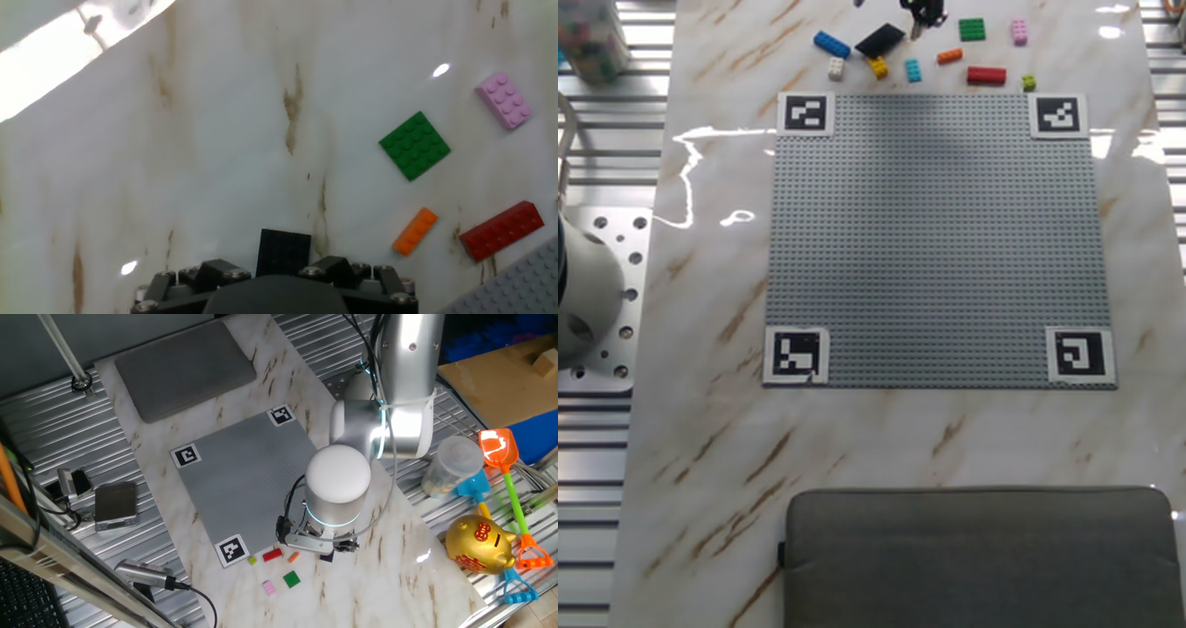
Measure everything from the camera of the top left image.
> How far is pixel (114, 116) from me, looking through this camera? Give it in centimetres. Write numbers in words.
Twenty-five centimetres
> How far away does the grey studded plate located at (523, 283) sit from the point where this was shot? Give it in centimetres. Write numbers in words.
Twenty-five centimetres
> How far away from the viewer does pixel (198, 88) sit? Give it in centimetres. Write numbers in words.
Twenty-five centimetres
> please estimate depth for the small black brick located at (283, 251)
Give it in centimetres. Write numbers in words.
Twenty-five centimetres
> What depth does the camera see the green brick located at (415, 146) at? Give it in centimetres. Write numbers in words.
Twenty-five centimetres
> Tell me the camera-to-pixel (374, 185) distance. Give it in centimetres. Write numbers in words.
Twenty-five centimetres
